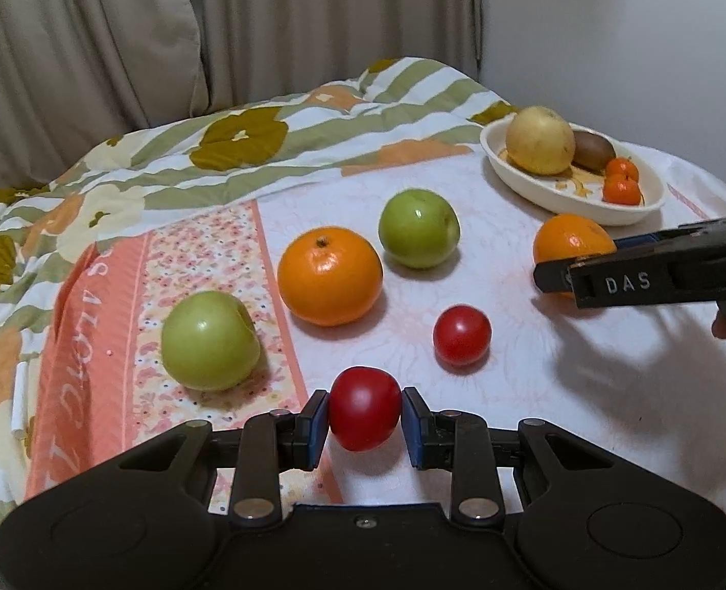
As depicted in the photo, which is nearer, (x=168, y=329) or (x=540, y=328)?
(x=168, y=329)

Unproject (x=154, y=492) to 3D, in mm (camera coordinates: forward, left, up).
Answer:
(59, 41, -38)

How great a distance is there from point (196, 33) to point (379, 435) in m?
1.177

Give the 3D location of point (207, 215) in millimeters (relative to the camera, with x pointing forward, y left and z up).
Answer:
(336, 147, 77)

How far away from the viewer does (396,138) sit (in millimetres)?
801

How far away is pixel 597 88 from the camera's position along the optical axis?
0.829 m

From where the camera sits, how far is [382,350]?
0.704 feet

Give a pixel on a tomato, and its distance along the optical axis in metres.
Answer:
(365, 407), 0.136 metres

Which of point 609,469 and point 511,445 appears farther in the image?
point 511,445

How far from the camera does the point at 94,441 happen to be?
0.176m

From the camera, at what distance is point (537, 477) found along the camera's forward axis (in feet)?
0.238

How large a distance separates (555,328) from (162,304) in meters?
0.270

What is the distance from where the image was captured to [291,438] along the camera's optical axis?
10.5 centimetres

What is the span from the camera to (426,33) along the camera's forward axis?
1211 mm

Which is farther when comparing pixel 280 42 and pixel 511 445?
pixel 280 42

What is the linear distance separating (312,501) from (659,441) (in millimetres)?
189

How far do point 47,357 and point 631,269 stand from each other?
1.012 feet

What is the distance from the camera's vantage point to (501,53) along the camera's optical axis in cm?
114.8
